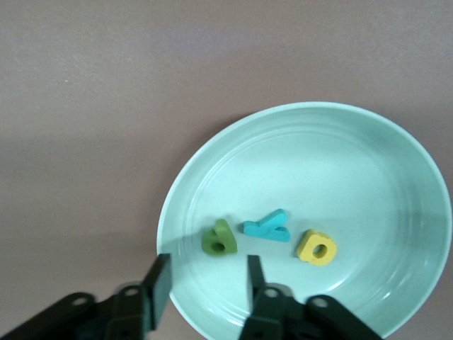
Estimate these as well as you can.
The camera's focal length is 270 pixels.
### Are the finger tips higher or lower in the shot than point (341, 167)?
lower

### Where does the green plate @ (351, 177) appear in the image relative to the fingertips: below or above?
above

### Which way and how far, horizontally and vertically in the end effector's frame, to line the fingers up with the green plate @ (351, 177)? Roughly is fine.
right by 0.10 metres and up by 0.05 metres

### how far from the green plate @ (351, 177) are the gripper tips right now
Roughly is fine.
0.12 metres

